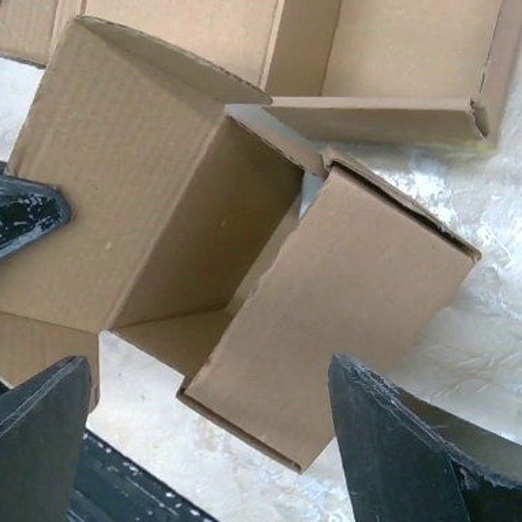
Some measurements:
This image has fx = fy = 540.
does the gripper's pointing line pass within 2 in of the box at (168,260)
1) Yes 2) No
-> 1
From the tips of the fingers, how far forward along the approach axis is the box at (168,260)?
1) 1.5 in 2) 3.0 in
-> 2
